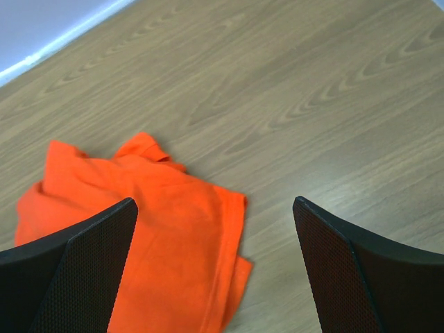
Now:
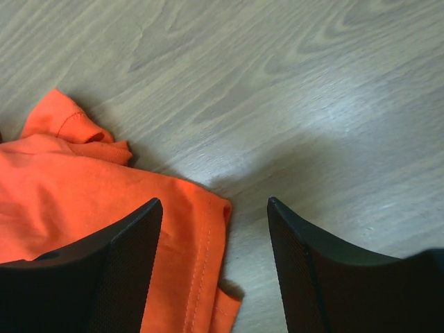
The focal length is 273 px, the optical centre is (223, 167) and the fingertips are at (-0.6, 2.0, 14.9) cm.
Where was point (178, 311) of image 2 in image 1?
[211, 265]
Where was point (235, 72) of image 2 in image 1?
[251, 126]
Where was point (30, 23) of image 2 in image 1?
[127, 99]
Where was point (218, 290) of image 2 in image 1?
[237, 256]
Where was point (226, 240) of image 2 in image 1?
[243, 224]
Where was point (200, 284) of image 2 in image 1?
[226, 250]
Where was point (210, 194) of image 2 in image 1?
[234, 193]
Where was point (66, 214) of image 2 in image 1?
[146, 198]
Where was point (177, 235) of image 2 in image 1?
[213, 217]
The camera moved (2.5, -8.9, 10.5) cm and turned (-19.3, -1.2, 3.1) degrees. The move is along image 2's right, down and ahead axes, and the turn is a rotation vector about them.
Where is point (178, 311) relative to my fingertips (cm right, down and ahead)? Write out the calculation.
Match in image 1: (211, 265)
Lens distortion: small
Corrected for the turn = (211, 265) rotated by (19.3, 1.2, -3.1) degrees = (220, 169)
Parallax in y = 169 − 311 = -142 px
Pixels from centre = 169 − 167 = 2 px
Depth = (focal length × move down − pixels from centre × move ahead) ÷ parallax = (273 × (-8.9) − 2 × 10.5) ÷ (-142) = (-2429.7 − 21) ÷ (-142) = -2450.7 ÷ (-142) = 17.3 cm
Right of the camera = (x − centre x) × depth ÷ focal length = (178 − 223) × 17.3 ÷ 273 = -2.9 cm
Down from the camera = (y − centre y) × depth ÷ focal length = (311 − 167) × 17.3 ÷ 273 = 9.1 cm
From the fingertips = (right, down, depth) − fingertips = (-2.9, 9.1, 17.3) − (-0.6, 2.0, 14.9) = (-2.3, 7.1, 2.4) cm
Between the fingers? no
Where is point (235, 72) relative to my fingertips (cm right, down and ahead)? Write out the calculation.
Match in image 1: (251, 126)
Lens distortion: small
Corrected for the turn = (251, 126) rotated by (19.3, 1.2, -3.1) degrees = (255, 21)
Parallax in y = 21 − 72 = -51 px
Pixels from centre = 21 − 167 = -146 px
Depth = (focal length × move down − pixels from centre × move ahead) ÷ parallax = (273 × (-8.9) − (-146) × 10.5) ÷ (-51) = (-2429.7 − (-1533)) ÷ (-51) = -896.7 ÷ (-51) = 17.6 cm
Right of the camera = (x − centre x) × depth ÷ focal length = (235 − 223) × 17.6 ÷ 273 = 0.8 cm
Down from the camera = (y − centre y) × depth ÷ focal length = (72 − 167) × 17.6 ÷ 273 = -6.1 cm
From the fingertips = (right, down, depth) − fingertips = (0.8, -6.1, 17.6) − (-0.6, 2.0, 14.9) = (1.4, -8.1, 2.7) cm
Between the fingers? no
